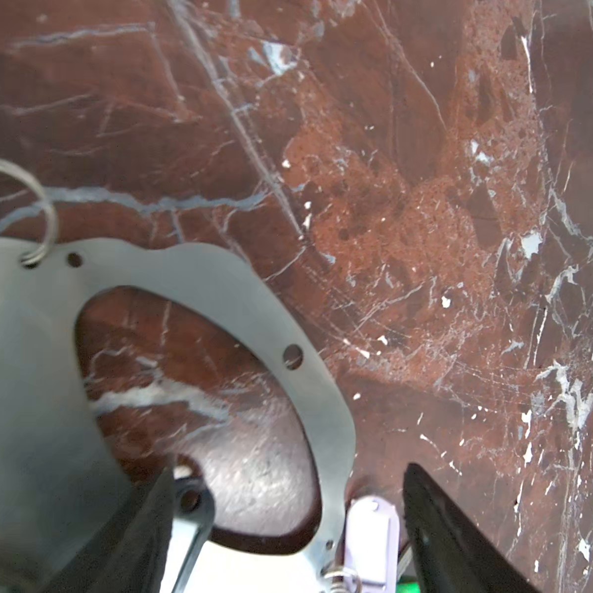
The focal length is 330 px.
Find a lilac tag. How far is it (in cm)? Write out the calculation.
Pixel: (372, 533)
Edges: (344, 543), (398, 545)
Span in the image = sqrt((398 - 344)**2 + (545 - 543)**2) = 54 px
Real span ~ 2.3 cm
Distance from the camera = focal length * real span / span in the image = 330 * 2.3 / 54 = 14.1 cm
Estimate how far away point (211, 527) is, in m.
0.114
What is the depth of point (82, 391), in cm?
9.4
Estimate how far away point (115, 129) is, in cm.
9.4
